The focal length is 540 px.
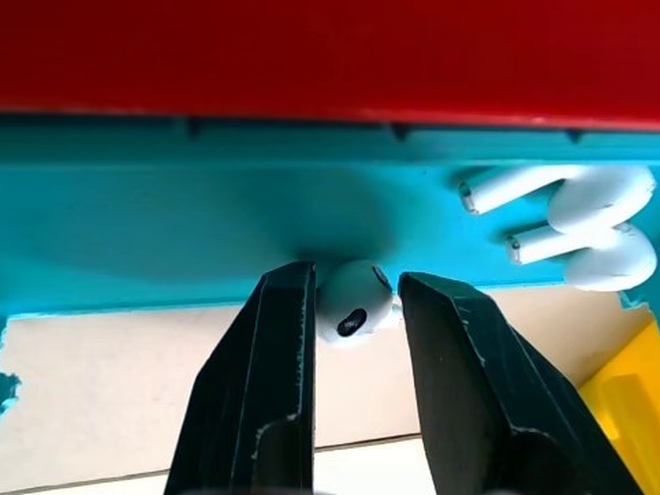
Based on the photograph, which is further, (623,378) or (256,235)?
(623,378)

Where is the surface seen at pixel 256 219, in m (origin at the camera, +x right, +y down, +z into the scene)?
(-0.012, -0.005, 0.089)

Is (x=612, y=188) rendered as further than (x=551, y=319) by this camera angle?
No

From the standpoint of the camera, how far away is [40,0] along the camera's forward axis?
4.9cm

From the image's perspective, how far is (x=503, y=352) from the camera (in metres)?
0.068

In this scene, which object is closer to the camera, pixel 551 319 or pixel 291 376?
pixel 291 376

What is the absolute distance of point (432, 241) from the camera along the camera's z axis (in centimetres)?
10.5

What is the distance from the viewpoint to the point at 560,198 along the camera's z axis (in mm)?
91

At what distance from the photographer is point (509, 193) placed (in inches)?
3.40

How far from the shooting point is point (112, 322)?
0.107m

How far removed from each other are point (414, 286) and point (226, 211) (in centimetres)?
3.3

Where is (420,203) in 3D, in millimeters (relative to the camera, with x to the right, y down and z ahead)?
(16, -8, 94)

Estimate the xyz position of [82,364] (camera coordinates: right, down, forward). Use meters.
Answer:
(-0.056, 0.026, 0.120)

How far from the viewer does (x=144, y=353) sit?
12.1 cm

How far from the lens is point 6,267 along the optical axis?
0.282 ft

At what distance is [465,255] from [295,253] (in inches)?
1.42

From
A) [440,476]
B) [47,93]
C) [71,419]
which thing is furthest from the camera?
[71,419]

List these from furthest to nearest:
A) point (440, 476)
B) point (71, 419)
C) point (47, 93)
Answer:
point (71, 419)
point (440, 476)
point (47, 93)

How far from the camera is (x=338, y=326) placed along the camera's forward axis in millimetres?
96

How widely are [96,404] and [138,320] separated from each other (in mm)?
44

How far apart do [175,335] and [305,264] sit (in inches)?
1.65

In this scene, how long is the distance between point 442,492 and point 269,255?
0.048m
